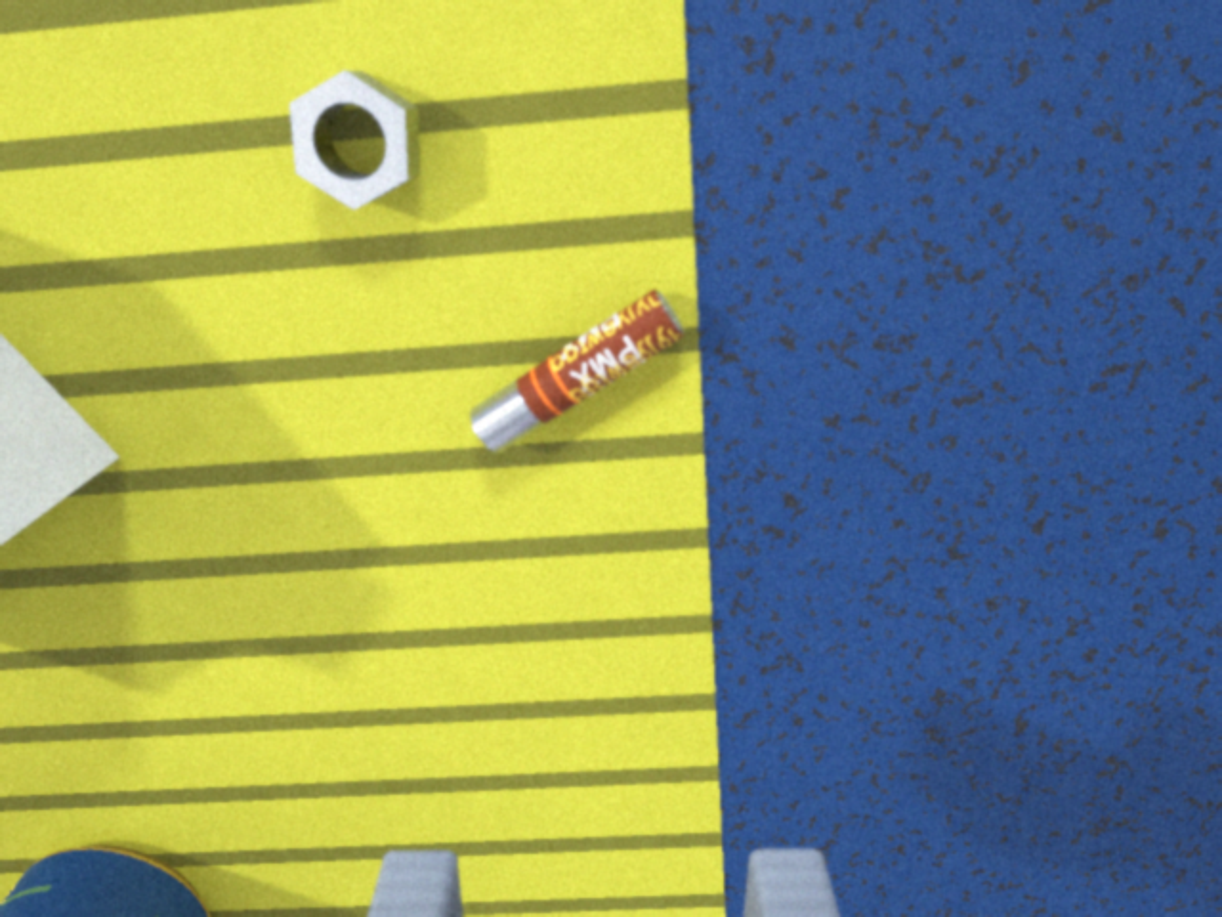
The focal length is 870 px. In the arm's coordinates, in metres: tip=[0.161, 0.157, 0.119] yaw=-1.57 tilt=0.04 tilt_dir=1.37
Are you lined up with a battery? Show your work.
Battery: at (577, 371)
Where the gripper would land: (617, 599)
Error right in the image ≈ -0.008 m
Error up in the image ≈ 0.057 m
Image right, in the arm's axes = (cos(yaw), sin(yaw)) = (cos(-1.57), sin(-1.57)) = (0.001, -1.000)
Image up, in the arm's axes = (-sin(yaw), cos(yaw)) = (1.000, 0.001)
Move = error right × image right + error up × image up = -0.008 × (0.001, -1.000) + 0.057 × (1.000, 0.001) = (0.057, 0.008) m
Target = tip + move = (0.161, 0.157) + (0.057, 0.008) = (0.218, 0.165) m
Distance to move = √(0.057² + 0.008²) = 0.058 m
Lined up (within 0.02 m)? 0.058 ≥ 0.02, so no
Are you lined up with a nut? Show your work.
Nut: at (321, 146)
Where the gripper would land: (617, 599)
Error right in the image ≈ -0.053 m
Error up in the image ≈ 0.096 m
Image right, in the arm's axes = (cos(yaw), sin(yaw)) = (cos(-1.57), sin(-1.57)) = (0.001, -1.000)
Image up, in the arm's axes = (-sin(yaw), cos(yaw)) = (1.000, 0.001)
Move = error right × image right + error up × image up = -0.053 × (0.001, -1.000) + 0.096 × (1.000, 0.001) = (0.096, 0.053) m
Target = tip + move = (0.161, 0.157) + (0.096, 0.053) = (0.257, 0.210) m
Distance to move = √(0.096² + 0.053²) = 0.110 m
Lined up (within 0.02 m)? 0.110 ≥ 0.02, so no
